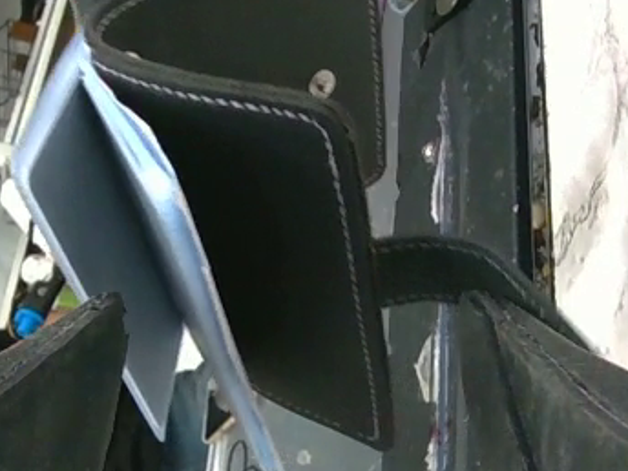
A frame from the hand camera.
What distance separates the point at (592, 336) from the camera?
Answer: Somewhere near 264 millimetres.
Report the depth value at the point at (117, 26).
Answer: The depth is 154 millimetres.
From the camera, how far is the point at (409, 62)?
Answer: 484 millimetres or so.
